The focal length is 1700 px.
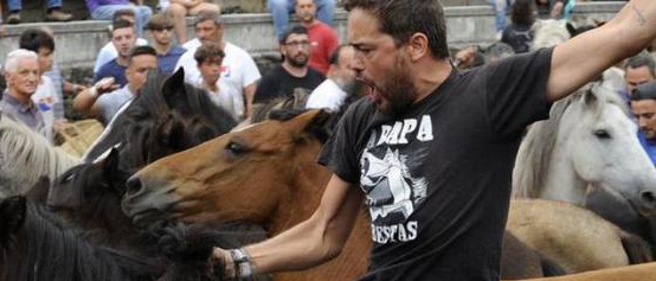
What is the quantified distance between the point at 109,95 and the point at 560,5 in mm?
10093

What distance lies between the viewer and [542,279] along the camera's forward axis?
259 inches

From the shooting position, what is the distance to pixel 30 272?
4442mm

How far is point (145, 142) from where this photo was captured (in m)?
7.60

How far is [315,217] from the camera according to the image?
4811 mm

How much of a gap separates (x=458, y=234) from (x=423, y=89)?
15.7 inches

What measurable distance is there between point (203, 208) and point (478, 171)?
5.74 ft

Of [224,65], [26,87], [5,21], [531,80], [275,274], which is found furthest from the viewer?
[5,21]

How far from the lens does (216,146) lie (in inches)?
233

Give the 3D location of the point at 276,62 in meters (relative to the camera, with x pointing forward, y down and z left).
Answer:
(18.21, -0.84, 0.55)

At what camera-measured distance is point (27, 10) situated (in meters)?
18.2

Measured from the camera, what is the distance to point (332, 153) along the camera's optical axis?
15.5 ft

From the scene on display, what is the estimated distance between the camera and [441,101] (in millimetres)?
4354

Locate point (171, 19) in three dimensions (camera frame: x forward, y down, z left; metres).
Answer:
(12.53, -0.89, 1.16)

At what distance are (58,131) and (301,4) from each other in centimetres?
583

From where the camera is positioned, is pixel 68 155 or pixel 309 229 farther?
pixel 68 155

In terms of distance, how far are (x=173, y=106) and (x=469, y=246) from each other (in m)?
3.87

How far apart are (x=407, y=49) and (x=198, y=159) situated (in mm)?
1706

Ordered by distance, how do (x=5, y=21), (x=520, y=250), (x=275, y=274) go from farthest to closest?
(x=5, y=21) > (x=520, y=250) > (x=275, y=274)

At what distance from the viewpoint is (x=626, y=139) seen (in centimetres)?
889

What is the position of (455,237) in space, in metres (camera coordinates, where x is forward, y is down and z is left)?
(4.27, 0.24, -0.32)

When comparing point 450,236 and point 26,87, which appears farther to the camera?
point 26,87
